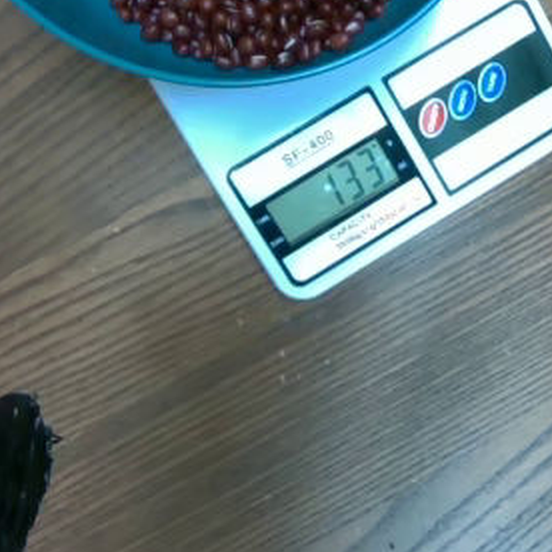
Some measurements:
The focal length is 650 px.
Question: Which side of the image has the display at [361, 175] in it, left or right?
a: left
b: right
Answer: b

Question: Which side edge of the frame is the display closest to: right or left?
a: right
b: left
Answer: a

